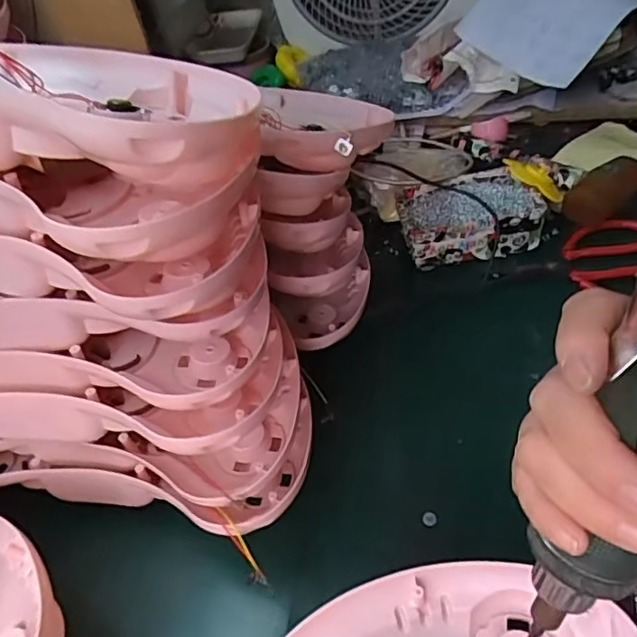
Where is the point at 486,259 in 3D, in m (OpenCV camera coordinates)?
(0.186, -0.065, 0.640)

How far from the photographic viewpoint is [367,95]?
2.656 ft

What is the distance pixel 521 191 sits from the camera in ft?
2.092

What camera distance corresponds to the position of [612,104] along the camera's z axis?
2.509 feet

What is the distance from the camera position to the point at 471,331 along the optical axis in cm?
56.9

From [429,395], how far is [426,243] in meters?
0.177

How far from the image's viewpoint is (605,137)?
732 millimetres

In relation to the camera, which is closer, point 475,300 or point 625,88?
point 475,300

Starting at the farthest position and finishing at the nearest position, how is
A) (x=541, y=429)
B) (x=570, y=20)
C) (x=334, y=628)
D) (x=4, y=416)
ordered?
(x=570, y=20) > (x=4, y=416) > (x=334, y=628) > (x=541, y=429)

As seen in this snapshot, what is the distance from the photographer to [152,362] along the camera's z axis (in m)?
0.413

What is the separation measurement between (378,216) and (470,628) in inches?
18.77

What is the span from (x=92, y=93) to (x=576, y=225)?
0.500 meters

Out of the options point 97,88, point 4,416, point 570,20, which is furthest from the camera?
point 570,20

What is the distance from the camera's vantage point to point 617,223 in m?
0.641

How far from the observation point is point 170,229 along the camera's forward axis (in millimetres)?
280

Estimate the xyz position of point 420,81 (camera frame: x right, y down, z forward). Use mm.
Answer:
(145, -334, 820)

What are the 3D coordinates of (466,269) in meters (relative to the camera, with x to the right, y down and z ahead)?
(0.163, -0.054, 0.638)

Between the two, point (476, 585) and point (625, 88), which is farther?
point (625, 88)

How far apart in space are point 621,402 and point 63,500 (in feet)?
1.393

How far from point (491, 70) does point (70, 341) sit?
0.654m

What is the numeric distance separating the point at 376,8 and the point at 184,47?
31.7 cm

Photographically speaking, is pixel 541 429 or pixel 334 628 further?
pixel 334 628

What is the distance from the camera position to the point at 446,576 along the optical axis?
348 millimetres
